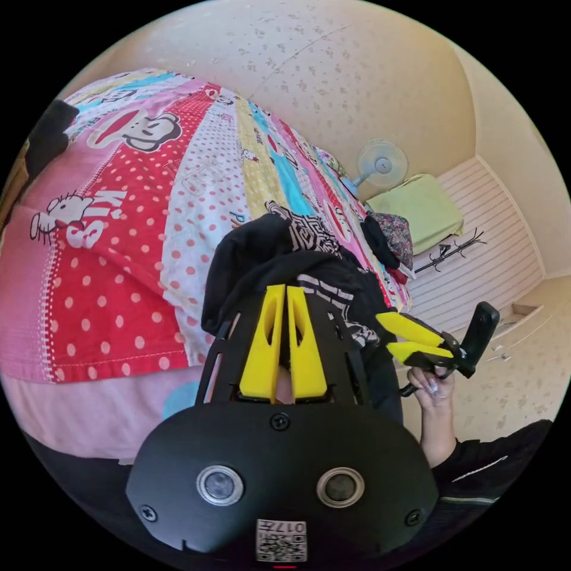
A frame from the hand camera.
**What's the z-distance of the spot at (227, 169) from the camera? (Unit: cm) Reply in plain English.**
Its depth is about 25.5 cm.

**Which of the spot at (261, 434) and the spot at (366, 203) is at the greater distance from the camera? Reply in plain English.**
The spot at (366, 203) is the more distant one.

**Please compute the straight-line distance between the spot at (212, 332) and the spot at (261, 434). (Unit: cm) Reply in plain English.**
Best guess: 10.6 cm.

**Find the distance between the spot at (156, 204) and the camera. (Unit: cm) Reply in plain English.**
13.8 cm from the camera.

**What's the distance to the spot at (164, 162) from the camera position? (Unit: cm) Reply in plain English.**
The spot at (164, 162) sits about 16.2 cm away.

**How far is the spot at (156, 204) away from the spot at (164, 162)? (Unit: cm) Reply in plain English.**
I get 10.1 cm.

